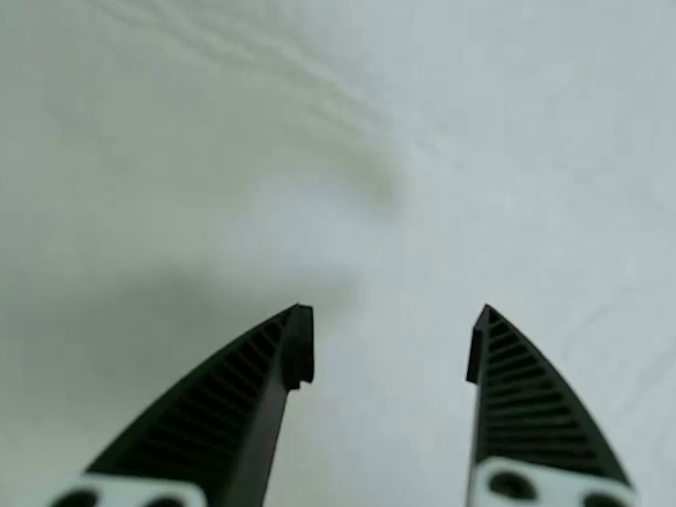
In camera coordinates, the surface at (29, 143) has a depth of 15.7 cm.
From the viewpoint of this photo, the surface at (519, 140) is 14.5 cm away.
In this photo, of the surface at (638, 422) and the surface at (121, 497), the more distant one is the surface at (638, 422).
